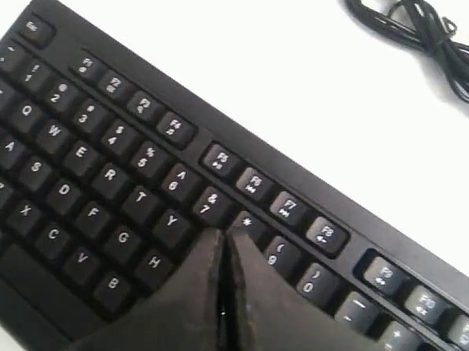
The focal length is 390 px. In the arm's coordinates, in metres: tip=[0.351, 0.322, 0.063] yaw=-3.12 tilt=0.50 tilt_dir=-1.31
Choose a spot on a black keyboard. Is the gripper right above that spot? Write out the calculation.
Black keyboard: at (102, 166)
Going straight down, the gripper lands at: (236, 259)
Gap right in the picture ≈ -0.066 m
Gap up in the picture ≈ 0.042 m
Picture right, in the arm's axes = (cos(yaw), sin(yaw)) = (cos(-3.12), sin(-3.12)) = (-1.000, -0.022)
Picture up, in the arm's axes = (-sin(yaw), cos(yaw)) = (0.022, -1.000)
Move = gap right * picture right + gap up * picture up = -0.066 * (-1.000, -0.022) + 0.042 * (0.022, -1.000) = (0.067, -0.041) m
Goal = tip + move = (0.351, 0.322) + (0.067, -0.041) = (0.418, 0.281) m
Length of the move = sqrt(0.067^2 + (-0.041)^2) = 0.079 m
Lined up (within 0.02 m)? 0.079 >= 0.02, so no
